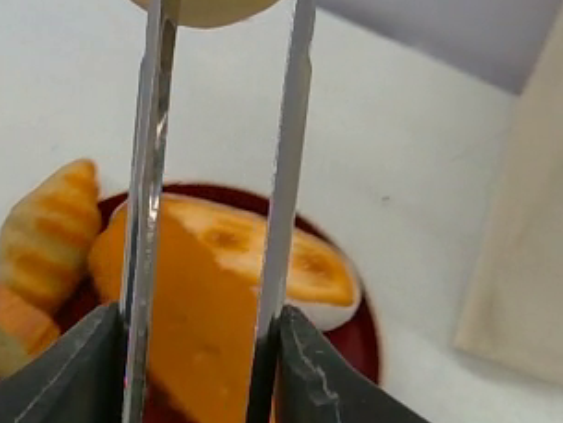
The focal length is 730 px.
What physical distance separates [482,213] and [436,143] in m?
0.08

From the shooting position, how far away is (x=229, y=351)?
487mm

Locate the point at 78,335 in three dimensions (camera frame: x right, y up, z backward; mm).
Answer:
(-35, -21, -123)

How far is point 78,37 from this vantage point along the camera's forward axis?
744 mm

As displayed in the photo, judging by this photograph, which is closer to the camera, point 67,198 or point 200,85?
point 67,198

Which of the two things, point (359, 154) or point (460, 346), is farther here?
point (359, 154)

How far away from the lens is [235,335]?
19.32 inches

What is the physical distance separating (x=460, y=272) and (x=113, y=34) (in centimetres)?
42.4

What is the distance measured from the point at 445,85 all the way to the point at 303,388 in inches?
25.16

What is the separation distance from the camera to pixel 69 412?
9.6cm

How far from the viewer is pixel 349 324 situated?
54.8 cm

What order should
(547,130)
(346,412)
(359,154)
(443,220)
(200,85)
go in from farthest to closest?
(200,85)
(359,154)
(443,220)
(547,130)
(346,412)

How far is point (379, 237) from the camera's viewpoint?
0.61 metres

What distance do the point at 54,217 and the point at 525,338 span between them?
338mm

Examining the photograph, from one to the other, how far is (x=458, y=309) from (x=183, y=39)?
0.39m

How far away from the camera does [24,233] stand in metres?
0.51

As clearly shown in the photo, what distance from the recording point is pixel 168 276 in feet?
1.66

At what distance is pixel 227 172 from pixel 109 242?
0.16 m

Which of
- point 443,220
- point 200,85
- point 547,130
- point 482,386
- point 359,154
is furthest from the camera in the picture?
point 200,85

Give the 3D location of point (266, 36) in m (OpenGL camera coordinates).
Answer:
(-0.016, 0.177, -0.743)

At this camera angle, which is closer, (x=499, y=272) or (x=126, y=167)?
(x=499, y=272)

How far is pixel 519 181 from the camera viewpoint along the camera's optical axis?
0.47m

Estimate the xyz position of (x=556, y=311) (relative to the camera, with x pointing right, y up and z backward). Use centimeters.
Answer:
(16.7, -6.1, -44.9)
